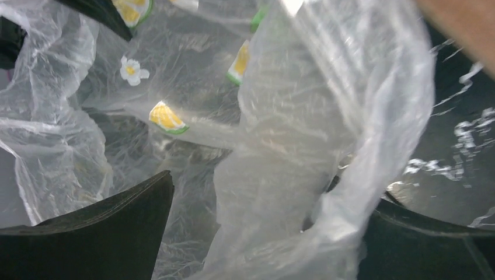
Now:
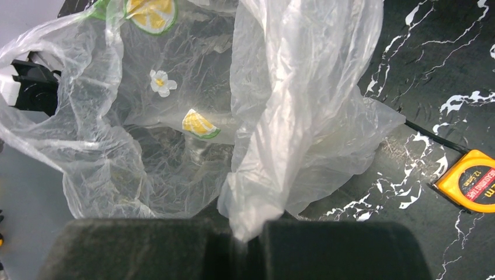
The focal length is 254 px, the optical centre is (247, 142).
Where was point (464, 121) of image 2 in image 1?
[416, 184]
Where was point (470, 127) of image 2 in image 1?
[418, 191]
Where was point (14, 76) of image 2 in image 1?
out of view
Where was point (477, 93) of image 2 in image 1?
[434, 162]
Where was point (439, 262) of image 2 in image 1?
out of view
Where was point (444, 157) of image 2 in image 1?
hidden
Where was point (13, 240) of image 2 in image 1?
out of view
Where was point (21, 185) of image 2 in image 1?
out of view
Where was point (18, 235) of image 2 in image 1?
out of view
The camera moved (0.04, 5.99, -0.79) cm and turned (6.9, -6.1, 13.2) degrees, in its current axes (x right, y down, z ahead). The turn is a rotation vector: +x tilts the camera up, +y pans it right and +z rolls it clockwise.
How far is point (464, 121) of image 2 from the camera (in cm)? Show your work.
In image 1: (416, 184)
Lens distortion: small
With the camera's turn undone = (416, 184) rotated by (-6.9, 6.1, -13.2) degrees = (471, 173)
Parallax in y = 173 − 121 = 52 px
Pixels from centre = 173 − 142 = 31 px
Depth = (focal length × move down − pixels from centre × move ahead) ÷ parallax = (254 × 5.99 − 31 × (-0.79)) ÷ 52 = (1521.46 − (-24.49)) ÷ 52 = 1545.95 ÷ 52 = 29.7 cm
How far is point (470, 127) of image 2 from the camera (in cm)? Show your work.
In image 1: (418, 191)
Lens distortion: small
With the camera's turn undone = (418, 191) rotated by (-6.9, 6.1, -13.2) degrees = (476, 180)
Parallax in y = 180 − 127 = 53 px
Pixels from centre = 180 − 142 = 38 px
Depth = (focal length × move down − pixels from centre × move ahead) ÷ parallax = (254 × 5.99 − 38 × (-0.79)) ÷ 53 = (1521.46 − (-30.02)) ÷ 53 = 1551.48 ÷ 53 = 29.3 cm
